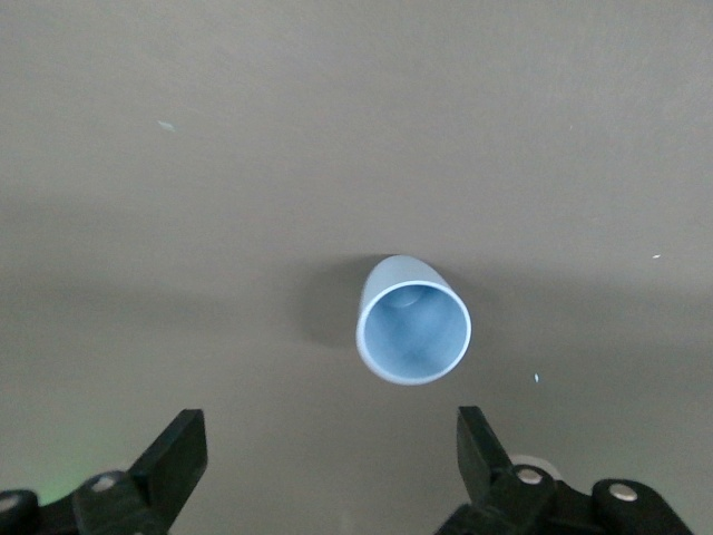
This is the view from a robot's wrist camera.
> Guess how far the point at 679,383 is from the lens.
In camera coordinates, the point at 679,383 has a depth of 0.443 metres.
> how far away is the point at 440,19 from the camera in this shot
The point at 440,19 has a depth from the camera of 0.332 metres.
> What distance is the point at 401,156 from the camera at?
The distance from the camera to the point at 401,156 is 0.365 metres.
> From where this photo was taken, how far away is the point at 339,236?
In camera coordinates, the point at 339,236 has a depth of 0.386 metres.
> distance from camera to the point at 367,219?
The point at 367,219 has a depth from the camera of 0.382 metres.
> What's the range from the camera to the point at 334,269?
The point at 334,269 has a depth from the camera of 0.396 metres.
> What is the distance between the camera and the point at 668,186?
The point at 668,186 sits 0.378 metres from the camera.
